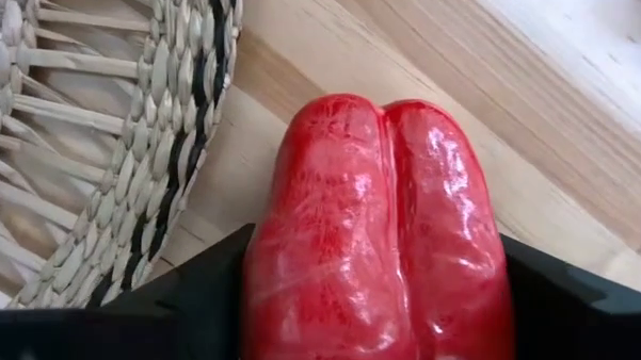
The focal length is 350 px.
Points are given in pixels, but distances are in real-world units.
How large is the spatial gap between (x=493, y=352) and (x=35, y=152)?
0.454 feet

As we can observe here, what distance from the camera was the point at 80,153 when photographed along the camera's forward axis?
111 mm

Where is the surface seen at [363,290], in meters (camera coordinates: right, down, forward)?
(0.008, 0.021, 0.067)

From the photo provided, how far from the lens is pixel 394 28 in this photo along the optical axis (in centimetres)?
11.5

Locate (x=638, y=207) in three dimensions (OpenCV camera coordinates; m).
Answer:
(0.122, 0.010, 0.128)

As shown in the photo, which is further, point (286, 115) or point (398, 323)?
point (286, 115)

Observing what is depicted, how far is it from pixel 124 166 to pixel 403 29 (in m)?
0.10

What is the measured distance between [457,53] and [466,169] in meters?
0.06

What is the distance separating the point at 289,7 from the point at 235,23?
0.061 ft

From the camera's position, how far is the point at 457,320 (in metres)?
0.07

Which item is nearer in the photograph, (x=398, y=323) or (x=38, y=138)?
(x=398, y=323)

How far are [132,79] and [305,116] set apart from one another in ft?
0.21

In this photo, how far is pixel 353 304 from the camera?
0.215 feet

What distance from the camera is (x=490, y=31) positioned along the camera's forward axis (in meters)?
0.12

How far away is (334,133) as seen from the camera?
0.08 metres

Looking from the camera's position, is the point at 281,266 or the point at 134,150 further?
the point at 134,150

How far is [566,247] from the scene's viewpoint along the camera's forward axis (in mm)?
128

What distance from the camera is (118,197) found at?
11.2 centimetres

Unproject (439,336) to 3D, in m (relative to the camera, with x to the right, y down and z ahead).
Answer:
(0.023, 0.031, 0.067)

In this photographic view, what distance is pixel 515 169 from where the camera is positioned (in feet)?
0.41
